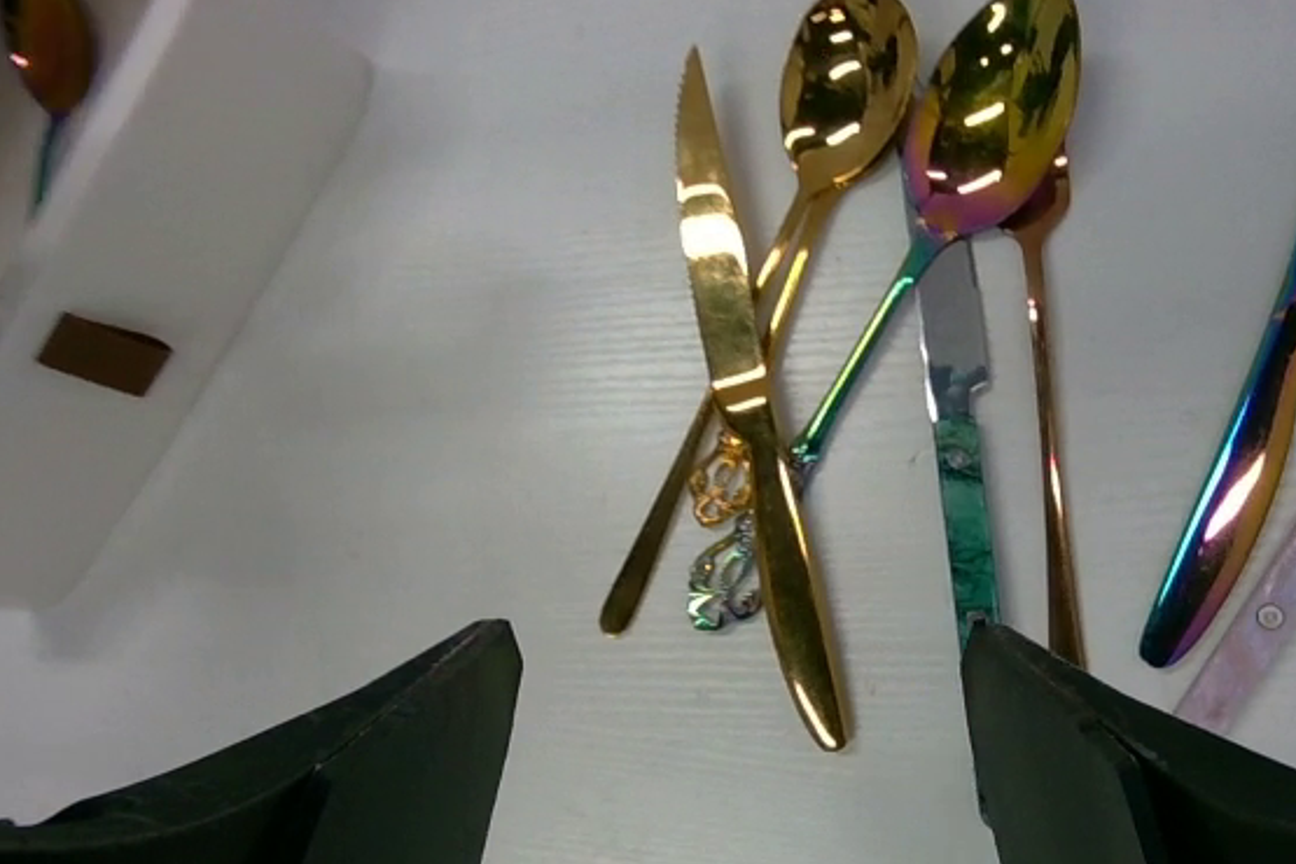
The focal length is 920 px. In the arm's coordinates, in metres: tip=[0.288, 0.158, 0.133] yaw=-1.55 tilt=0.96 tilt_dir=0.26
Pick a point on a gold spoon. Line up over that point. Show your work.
Gold spoon: pixel (853, 57)
Where the gripper would land: (883, 614)
Gap right in the image ≈ -0.002 m
Gap up in the image ≈ 0.159 m
Image right, in the arm's axes = (cos(yaw), sin(yaw)) = (cos(-1.55), sin(-1.55)) = (0.021, -1.000)
Image up, in the arm's axes = (-sin(yaw), cos(yaw)) = (1.000, 0.021)
Move = gap right × image right + gap up × image up = -0.002 × (0.021, -1.000) + 0.159 × (1.000, 0.021) = (0.159, 0.005) m
Goal = tip + move = (0.288, 0.158) + (0.159, 0.005) = (0.447, 0.163) m
Distance to move = √(0.159² + 0.005²) = 0.159 m
Already lined up (within 0.02 m)? 0.159 ≥ 0.02, so no
